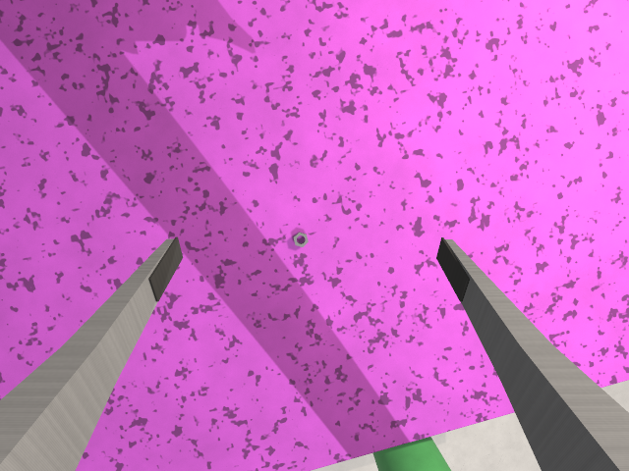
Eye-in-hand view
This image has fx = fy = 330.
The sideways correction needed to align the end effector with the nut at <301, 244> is 10 mm left.
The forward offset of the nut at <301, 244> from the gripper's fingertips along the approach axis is 165 mm.
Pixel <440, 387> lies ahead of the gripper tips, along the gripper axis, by 107 mm.
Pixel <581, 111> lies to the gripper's right.
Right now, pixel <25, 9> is 370 mm from the gripper tips.
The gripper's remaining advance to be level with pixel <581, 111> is 245 mm.
